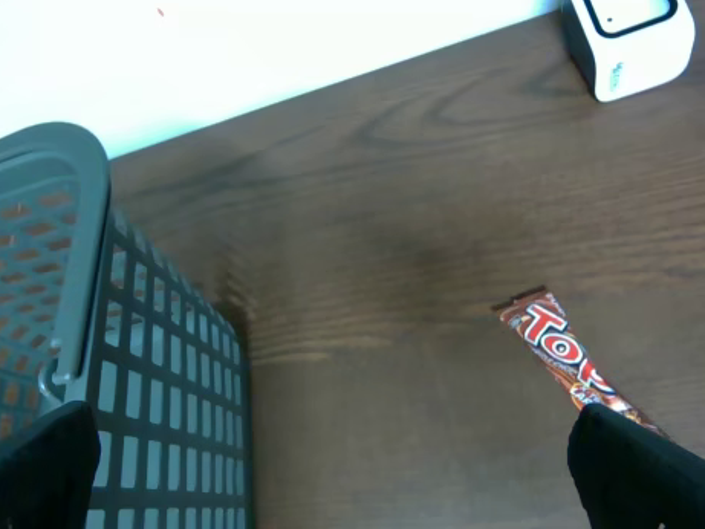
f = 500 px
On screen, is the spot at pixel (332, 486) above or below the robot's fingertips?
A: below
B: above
A

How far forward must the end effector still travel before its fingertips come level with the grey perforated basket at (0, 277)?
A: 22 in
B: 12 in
B

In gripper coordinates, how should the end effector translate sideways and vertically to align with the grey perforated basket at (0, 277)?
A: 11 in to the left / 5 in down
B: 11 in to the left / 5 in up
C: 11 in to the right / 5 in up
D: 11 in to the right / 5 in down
A

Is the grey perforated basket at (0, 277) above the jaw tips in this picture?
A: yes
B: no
A

